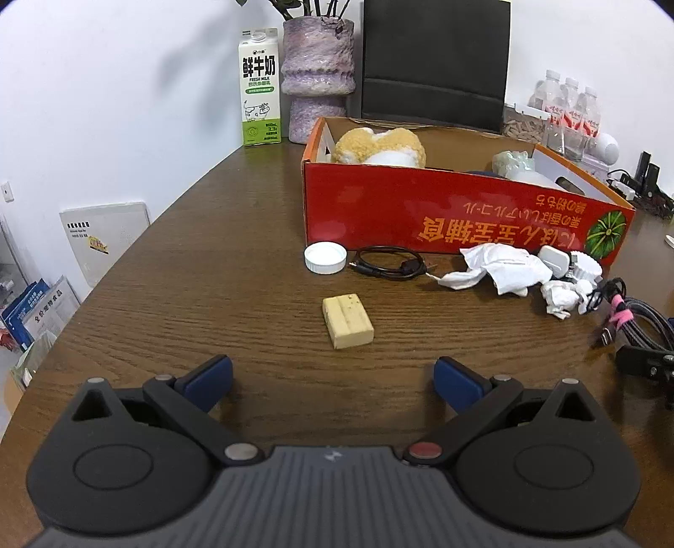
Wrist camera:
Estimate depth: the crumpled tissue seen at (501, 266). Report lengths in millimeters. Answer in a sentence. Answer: From the viewpoint of this photo, the crumpled tissue seen at (501, 266) is 192 mm away.
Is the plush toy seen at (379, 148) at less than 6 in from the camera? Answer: no
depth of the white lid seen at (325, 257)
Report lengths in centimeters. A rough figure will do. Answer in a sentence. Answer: The depth of the white lid seen at (325, 257) is 22 cm.
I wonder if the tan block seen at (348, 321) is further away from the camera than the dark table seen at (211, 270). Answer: no
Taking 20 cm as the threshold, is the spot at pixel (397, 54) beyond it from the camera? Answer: yes
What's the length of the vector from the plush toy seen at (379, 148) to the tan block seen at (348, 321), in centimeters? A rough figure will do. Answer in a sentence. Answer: The straight-line distance between the plush toy seen at (379, 148) and the tan block seen at (348, 321) is 19 cm.
